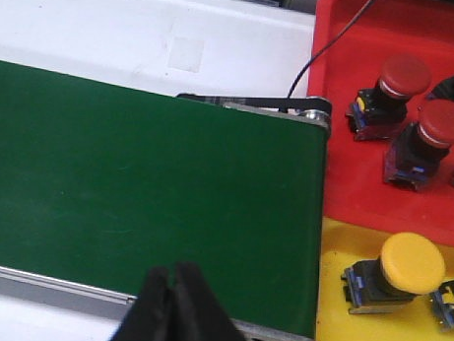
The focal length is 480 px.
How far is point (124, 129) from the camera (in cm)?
34.0
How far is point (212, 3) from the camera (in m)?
0.502
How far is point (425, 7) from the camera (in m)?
0.459
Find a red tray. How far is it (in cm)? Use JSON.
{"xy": [433, 30], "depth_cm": 47.2}
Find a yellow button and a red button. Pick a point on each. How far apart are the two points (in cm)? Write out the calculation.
Yellow button: pixel (414, 268), depth ≈ 29.2 cm
Red button: pixel (405, 74), depth ≈ 36.4 cm
Offset across the image ≈ 13.4 cm
Depth offset = 36.4 - 29.2 = 7.2 cm
Straight-line distance = √(offset across the image² + depth offset²) = √(13.4² + 7.2²) = 15.2 cm
